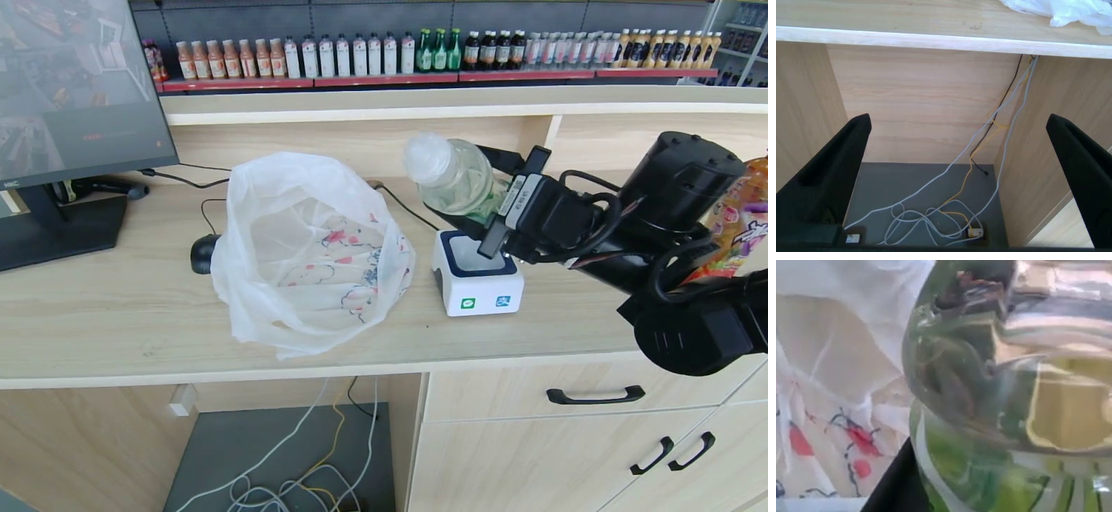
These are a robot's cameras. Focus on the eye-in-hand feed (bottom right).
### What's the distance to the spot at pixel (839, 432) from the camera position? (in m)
0.376 meters

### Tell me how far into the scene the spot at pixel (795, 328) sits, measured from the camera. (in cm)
40.4 centimeters

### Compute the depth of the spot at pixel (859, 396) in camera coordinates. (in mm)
426 millimeters

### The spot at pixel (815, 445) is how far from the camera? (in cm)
33.8 centimeters

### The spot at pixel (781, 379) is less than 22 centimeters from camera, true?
no

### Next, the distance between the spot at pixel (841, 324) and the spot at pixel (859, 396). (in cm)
7.7 centimeters

